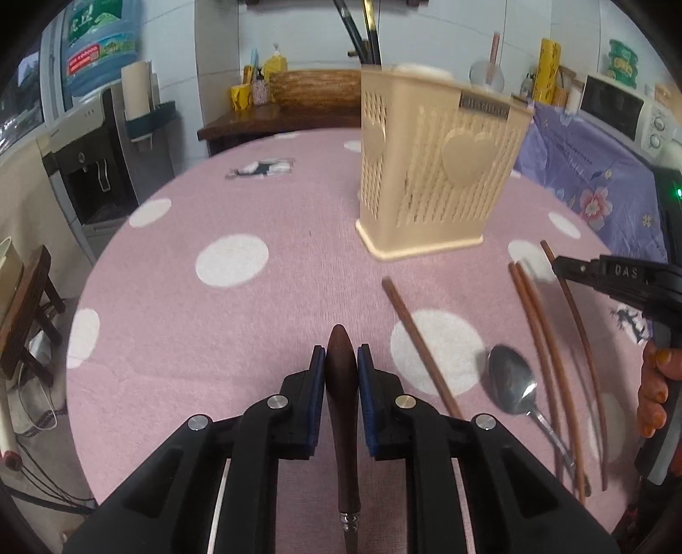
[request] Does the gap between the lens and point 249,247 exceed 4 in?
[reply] yes
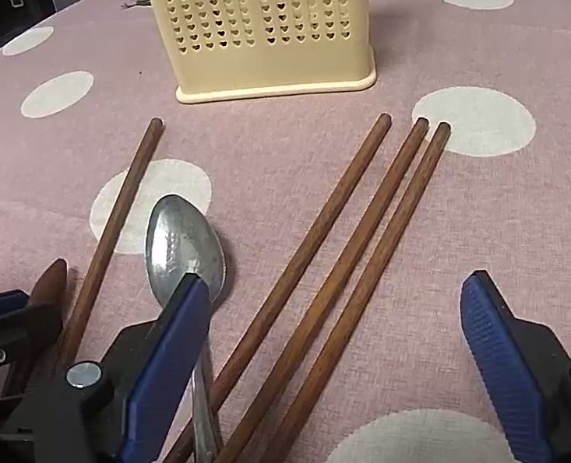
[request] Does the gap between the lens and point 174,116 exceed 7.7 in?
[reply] yes
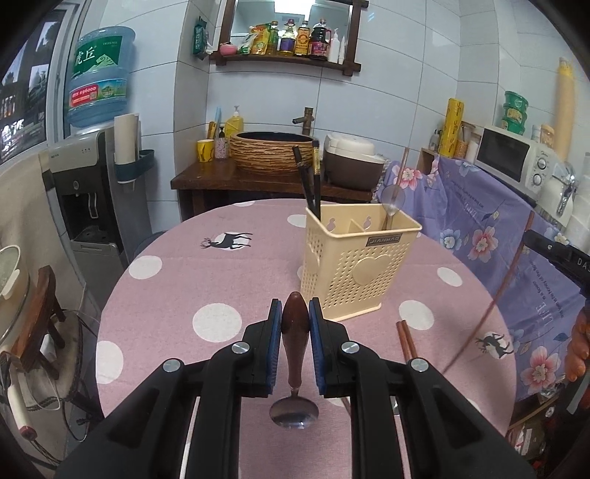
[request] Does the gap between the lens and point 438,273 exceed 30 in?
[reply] no
